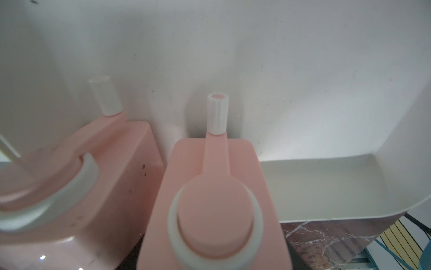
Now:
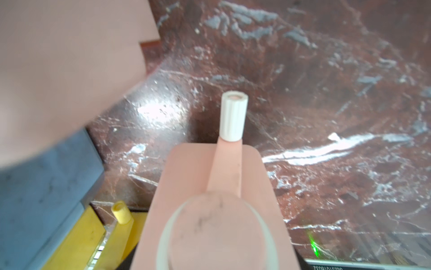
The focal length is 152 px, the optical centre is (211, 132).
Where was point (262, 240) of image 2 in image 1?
moved
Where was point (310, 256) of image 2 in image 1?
out of view
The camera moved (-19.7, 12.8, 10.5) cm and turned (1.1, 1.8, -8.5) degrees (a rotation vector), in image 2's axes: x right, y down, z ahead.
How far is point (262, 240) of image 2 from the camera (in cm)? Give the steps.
Same point in image 1: it moved, so can't triangulate
Estimated depth ≈ 4.4 cm
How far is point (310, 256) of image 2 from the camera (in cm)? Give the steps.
Same point in image 1: out of view, so can't triangulate
Estimated depth ≈ 21.8 cm
